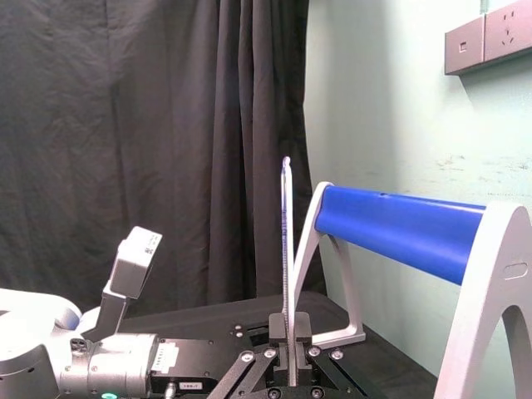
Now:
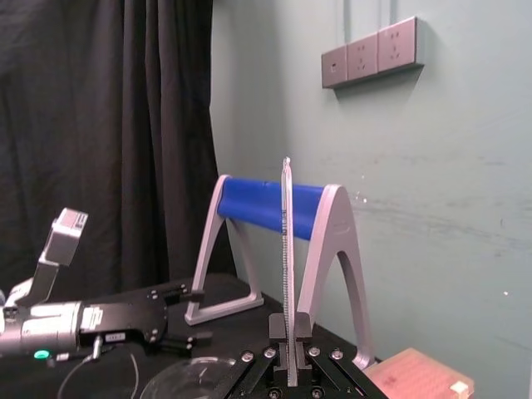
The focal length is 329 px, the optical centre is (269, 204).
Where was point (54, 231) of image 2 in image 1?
[119, 258]
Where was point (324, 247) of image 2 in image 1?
[488, 300]
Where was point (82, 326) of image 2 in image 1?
[154, 367]
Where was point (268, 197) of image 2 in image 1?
[386, 215]
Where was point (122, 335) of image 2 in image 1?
[199, 384]
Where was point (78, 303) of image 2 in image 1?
[152, 336]
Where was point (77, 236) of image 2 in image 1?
[145, 265]
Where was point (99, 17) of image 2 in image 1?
[196, 22]
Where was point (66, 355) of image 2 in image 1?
[137, 396]
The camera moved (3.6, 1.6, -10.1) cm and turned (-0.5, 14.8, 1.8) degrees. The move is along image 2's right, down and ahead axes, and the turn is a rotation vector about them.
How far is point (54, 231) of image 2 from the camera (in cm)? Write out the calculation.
Match in image 1: (119, 258)
Lens distortion: small
With the camera's turn undone = (119, 258) rotated by (0.5, -14.8, -1.8) degrees = (2, 271)
Parallax in x = 2 - 54 = -52 px
Pixels from centre = 2 - 269 = -267 px
Depth = (focal length * move right - pixels from centre * move ahead) / parallax = (329 * 3.6 - (-267) * (-10.1)) / (-52) = (1184.4 - 2696.7) / (-52) = -1512.3 / (-52) = 29.1 cm
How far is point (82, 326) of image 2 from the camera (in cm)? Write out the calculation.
Match in image 1: (154, 367)
Lens distortion: small
With the camera's turn undone = (154, 367) rotated by (0.5, -14.8, -1.8) degrees = (54, 391)
Parallax in y = 391 - 326 = 65 px
Pixels from centre = 391 - 204 = 187 px
Depth = (focal length * move down - pixels from centre * move ahead) / parallax = (329 * 1.6 - 187 * (-10.1)) / 65 = (526.4 - (-1888.7)) / 65 = 2415.1 / 65 = 37.2 cm
